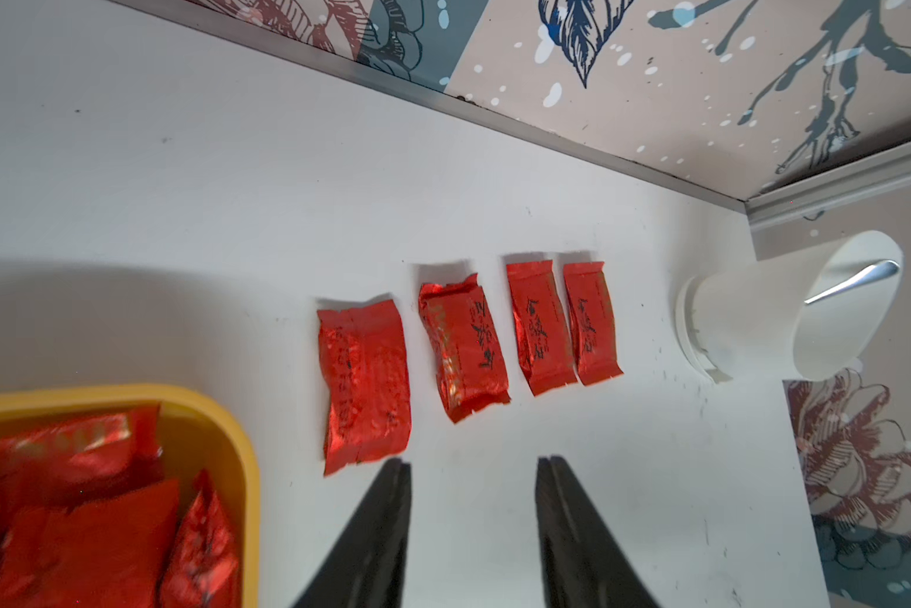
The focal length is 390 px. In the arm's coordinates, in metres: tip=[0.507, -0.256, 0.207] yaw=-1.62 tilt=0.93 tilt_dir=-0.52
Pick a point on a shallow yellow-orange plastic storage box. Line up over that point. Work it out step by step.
Shallow yellow-orange plastic storage box: pixel (200, 429)
Going straight down, the gripper lands at: (330, 426)
Offset right in the picture ≈ -0.063 m
Offset up in the picture ≈ 0.003 m
Picture right, in the arm's axes = (cos(yaw), sin(yaw)) = (cos(-1.62), sin(-1.62)) = (-0.049, -0.999)
Picture up, in the arm's axes = (-sin(yaw), cos(yaw)) = (0.999, -0.049)
Move = offset right × picture right + offset up × picture up = -0.063 × (-0.049, -0.999) + 0.003 × (0.999, -0.049) = (0.006, 0.063) m
Target = tip + move = (0.507, -0.256) + (0.006, 0.063) = (0.513, -0.193) m
Distance to move = √(0.006² + 0.063²) = 0.063 m
Already lined up (within 0.02 m)? 0.063 ≥ 0.02, so no
